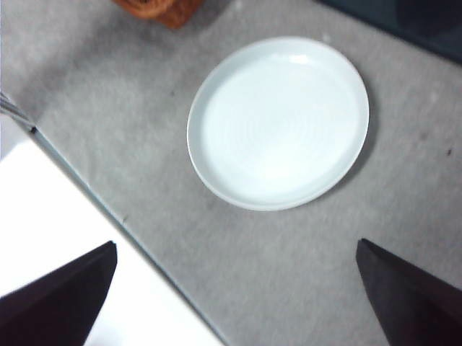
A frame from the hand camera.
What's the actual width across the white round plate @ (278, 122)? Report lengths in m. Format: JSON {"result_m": 0.184}
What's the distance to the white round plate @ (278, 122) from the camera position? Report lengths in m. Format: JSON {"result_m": 0.343}
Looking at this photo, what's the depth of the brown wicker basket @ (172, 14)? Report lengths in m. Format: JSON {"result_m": 0.398}
